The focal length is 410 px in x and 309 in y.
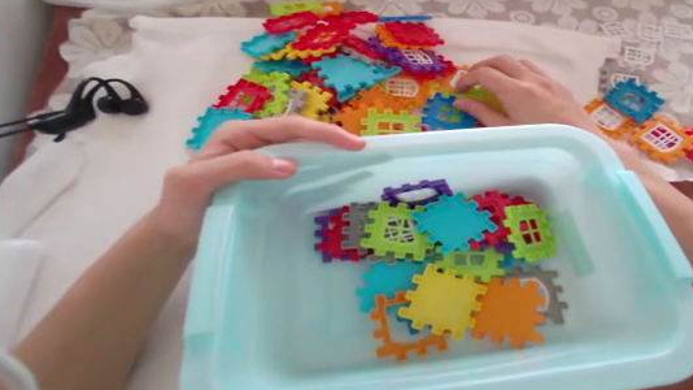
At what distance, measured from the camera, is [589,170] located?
241 millimetres

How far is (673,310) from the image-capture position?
192mm

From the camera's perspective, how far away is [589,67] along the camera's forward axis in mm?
373

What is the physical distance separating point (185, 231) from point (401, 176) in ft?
0.46

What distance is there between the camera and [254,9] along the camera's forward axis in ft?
1.43

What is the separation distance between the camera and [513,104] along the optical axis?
0.30 meters

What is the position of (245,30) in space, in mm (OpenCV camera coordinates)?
(-100, -218, 405)

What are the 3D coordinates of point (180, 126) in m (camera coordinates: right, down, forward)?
(-0.143, -0.083, 0.392)

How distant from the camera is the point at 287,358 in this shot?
11.75 inches

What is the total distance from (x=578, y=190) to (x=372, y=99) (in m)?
0.20

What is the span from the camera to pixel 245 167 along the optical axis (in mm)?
239

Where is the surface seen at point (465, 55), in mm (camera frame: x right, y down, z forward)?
(124, -193, 392)

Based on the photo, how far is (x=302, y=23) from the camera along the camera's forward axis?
381 millimetres

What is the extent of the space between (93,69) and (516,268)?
1.479 ft

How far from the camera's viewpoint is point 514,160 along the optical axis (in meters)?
0.29

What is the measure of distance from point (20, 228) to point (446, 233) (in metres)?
0.34
